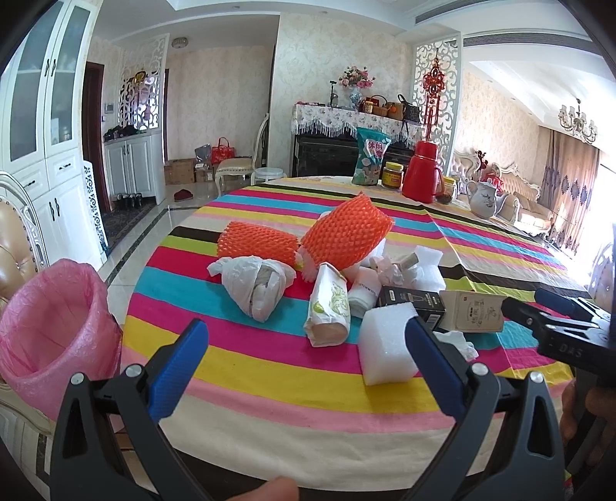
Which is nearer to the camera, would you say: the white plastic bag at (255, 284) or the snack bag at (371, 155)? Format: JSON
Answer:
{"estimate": "white plastic bag"}
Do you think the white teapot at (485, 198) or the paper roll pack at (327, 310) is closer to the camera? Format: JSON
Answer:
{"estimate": "paper roll pack"}
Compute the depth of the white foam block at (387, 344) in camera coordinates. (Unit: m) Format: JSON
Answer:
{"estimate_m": 0.187}
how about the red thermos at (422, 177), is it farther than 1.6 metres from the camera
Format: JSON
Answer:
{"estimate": false}
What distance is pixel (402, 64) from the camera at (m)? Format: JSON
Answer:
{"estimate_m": 2.173}
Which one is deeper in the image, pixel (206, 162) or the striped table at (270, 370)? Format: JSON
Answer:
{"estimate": "pixel (206, 162)"}
